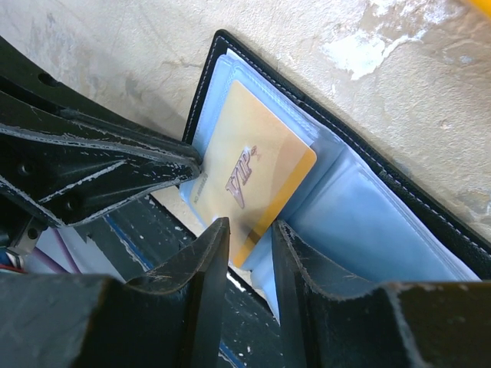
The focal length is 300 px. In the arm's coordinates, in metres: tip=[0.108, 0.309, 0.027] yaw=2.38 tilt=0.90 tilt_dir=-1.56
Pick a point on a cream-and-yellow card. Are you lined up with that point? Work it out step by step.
Cream-and-yellow card: pixel (256, 161)
Where the gripper would land if it went straight down: (249, 224)
Gap right in the picture ≈ 0.006 m
Gap up in the picture ≈ 0.033 m
Picture right, in the arm's axes = (cos(yaw), sin(yaw)) = (cos(2.38), sin(2.38)) = (-0.724, 0.690)
Picture up, in the arm's axes = (-sin(yaw), cos(yaw)) = (-0.690, -0.724)
Move = gap right × picture right + gap up × picture up = 0.006 × (-0.724, 0.690) + 0.033 × (-0.690, -0.724) = (-0.027, -0.020) m
New position = tip + move = (0.108, 0.309) + (-0.027, -0.020) = (0.081, 0.289) m
Length of the move = √((-0.027)² + (-0.020)²) = 0.034 m
Lined up (within 0.02 m)? 0.034 ≥ 0.02, so no
